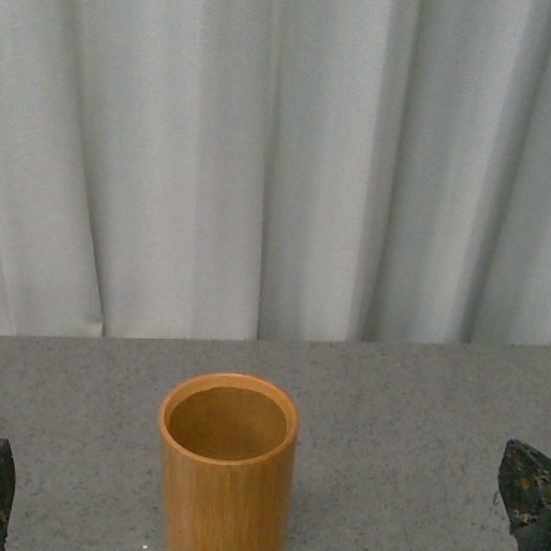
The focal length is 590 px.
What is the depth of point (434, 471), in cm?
48.3
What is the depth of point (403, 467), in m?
0.487
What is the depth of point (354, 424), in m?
0.532
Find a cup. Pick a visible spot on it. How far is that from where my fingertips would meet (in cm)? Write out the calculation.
Where the fingertips would meet: at (242, 455), depth ≈ 10.0 cm
Cup: at (227, 425), depth ≈ 37.6 cm
Ahead = object depth - fingertip depth = 37.6 - 10.0 = 27.6 cm
Right of the fingertips ≈ 1.2 cm
Down from the fingertips ≈ 4.3 cm
Total distance = √(ahead² + right² + down²) = √(27.6² + 1.2² + 4.3²) = 28.0 cm
